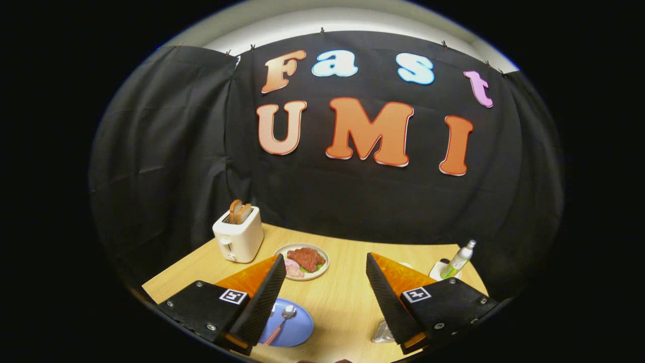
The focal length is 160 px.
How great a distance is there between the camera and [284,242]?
0.657m

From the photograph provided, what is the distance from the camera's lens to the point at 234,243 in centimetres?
42.7

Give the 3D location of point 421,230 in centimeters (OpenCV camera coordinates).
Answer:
(46.9, 24.4, 70.5)

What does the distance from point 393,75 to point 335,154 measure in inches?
20.73

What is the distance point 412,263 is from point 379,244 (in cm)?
18.8

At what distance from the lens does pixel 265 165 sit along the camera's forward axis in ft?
2.810

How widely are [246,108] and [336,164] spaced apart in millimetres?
659

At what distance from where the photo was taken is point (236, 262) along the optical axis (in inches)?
18.55

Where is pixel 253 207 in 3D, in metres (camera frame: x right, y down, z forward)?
(-0.273, 0.083, 0.571)

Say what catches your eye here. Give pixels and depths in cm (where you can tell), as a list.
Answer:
- green-and-silver spray bottle (458, 260)
- dark cloth wall (166, 151)
- white two-slot toaster (239, 235): 42.5 cm
- pale wooden table (343, 297): 37.3 cm

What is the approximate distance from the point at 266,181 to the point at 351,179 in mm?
473

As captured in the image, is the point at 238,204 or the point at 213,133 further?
the point at 213,133

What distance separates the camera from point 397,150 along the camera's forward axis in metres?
0.642

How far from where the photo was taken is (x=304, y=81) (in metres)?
0.657

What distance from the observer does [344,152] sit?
0.710 m

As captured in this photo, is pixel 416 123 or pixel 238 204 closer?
pixel 238 204

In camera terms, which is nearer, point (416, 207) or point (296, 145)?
point (416, 207)

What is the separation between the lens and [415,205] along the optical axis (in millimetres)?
683
